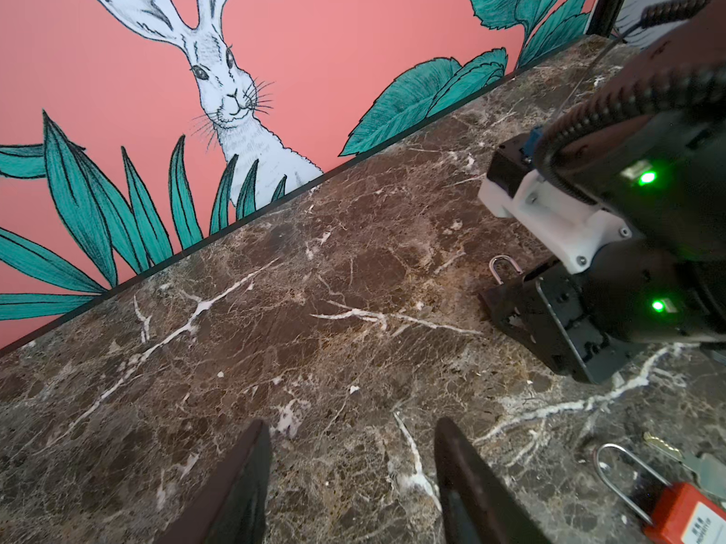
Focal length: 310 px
To make the shackle @ (503, 272) bump the loose key @ (702, 469) by a sideways shove, should the shove go leftward or rightward, as the camera sees it? Answer in JSON.
=> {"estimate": "rightward"}
Dragging the loose key @ (702, 469) to the left in the image: away from the centre or toward the centre? Answer in JSON.
=> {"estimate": "toward the centre"}
